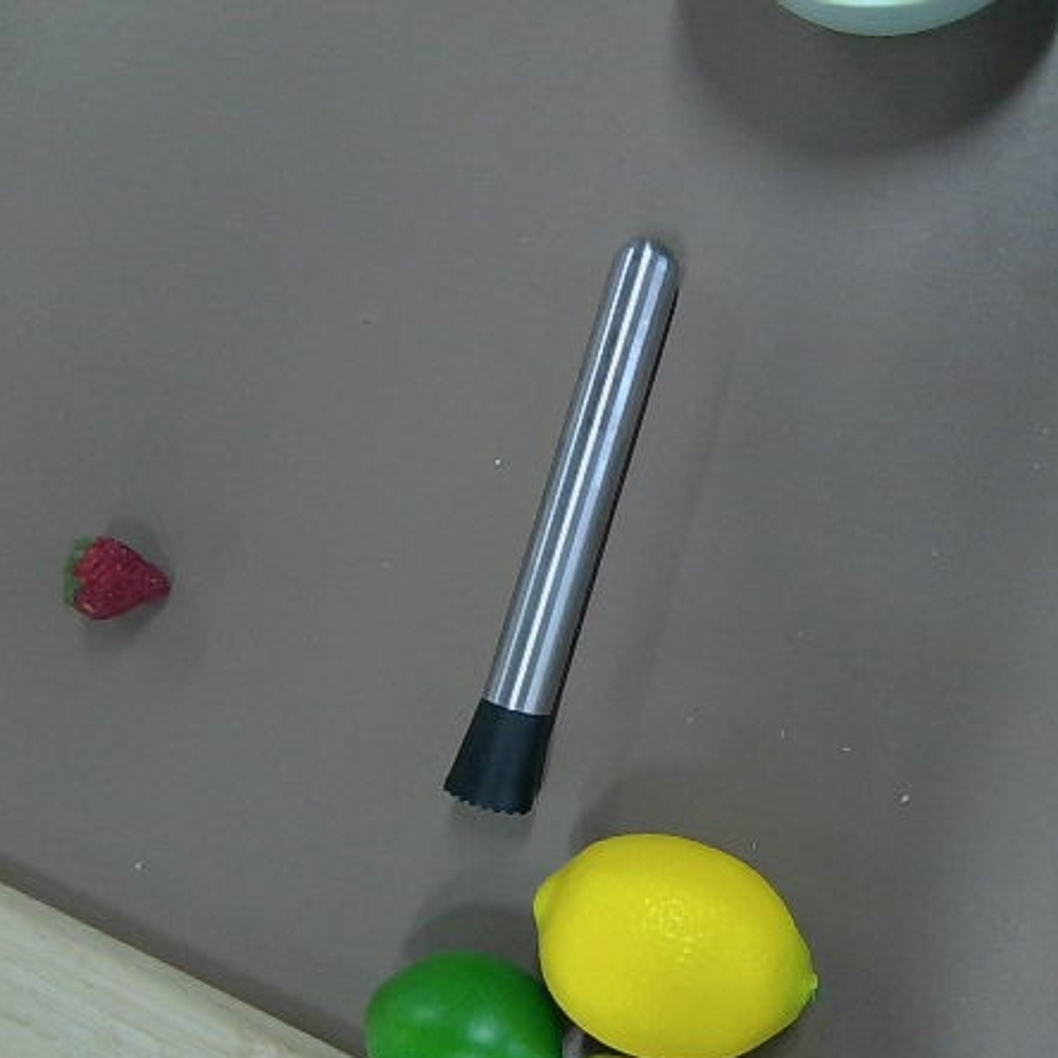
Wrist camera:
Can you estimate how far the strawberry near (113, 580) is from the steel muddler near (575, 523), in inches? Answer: 7 in
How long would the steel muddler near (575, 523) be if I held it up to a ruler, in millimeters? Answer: 205 mm
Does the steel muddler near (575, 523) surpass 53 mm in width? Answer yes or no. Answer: no
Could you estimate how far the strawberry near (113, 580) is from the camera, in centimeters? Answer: 42 cm
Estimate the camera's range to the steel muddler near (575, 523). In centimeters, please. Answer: 39 cm
